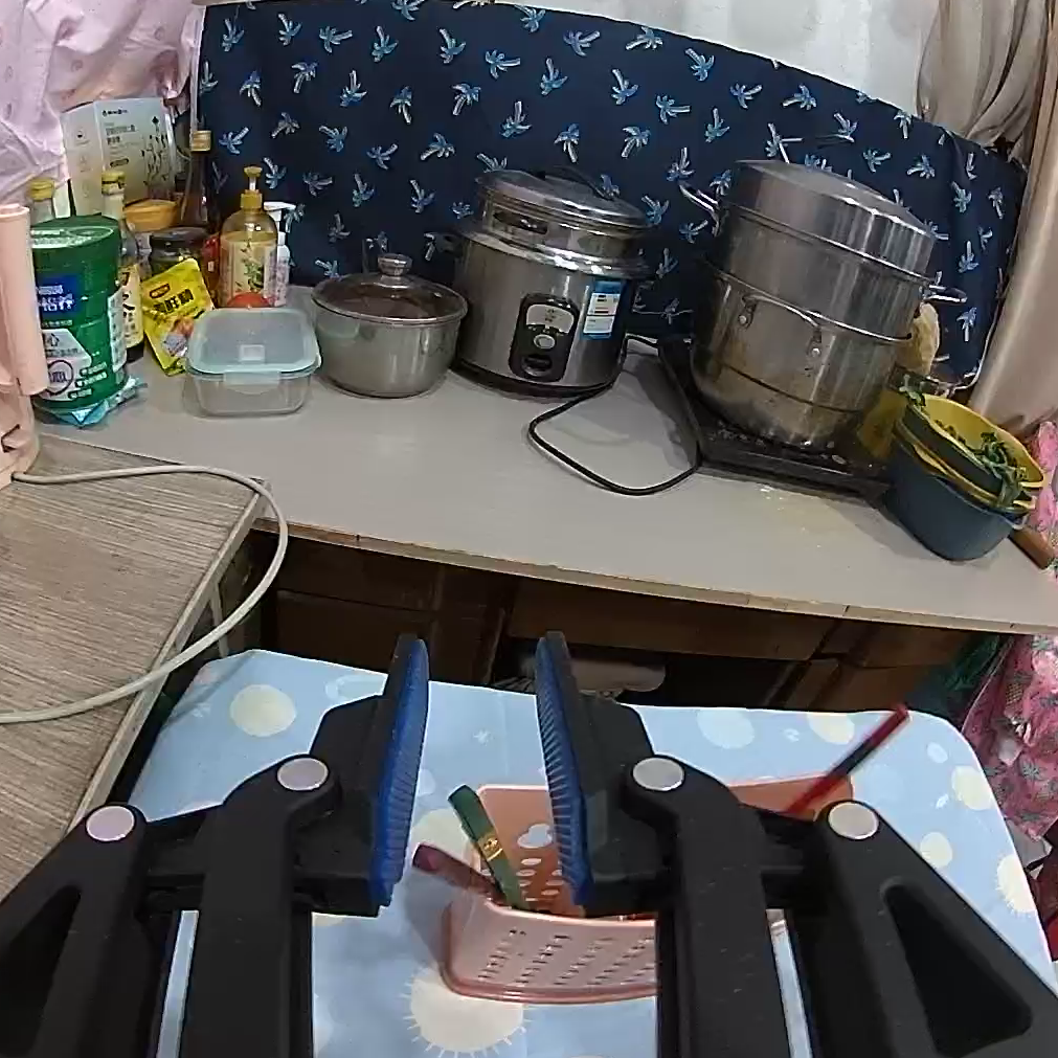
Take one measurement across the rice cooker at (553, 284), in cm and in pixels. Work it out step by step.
True span: about 22.0 cm
Opposite edges: (458, 273), (633, 295)
Span in the image = sqrt((633 - 458)^2 + (295 - 273)^2) = 176 px
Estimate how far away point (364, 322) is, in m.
0.700
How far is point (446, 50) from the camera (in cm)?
81.3
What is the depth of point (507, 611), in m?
0.733
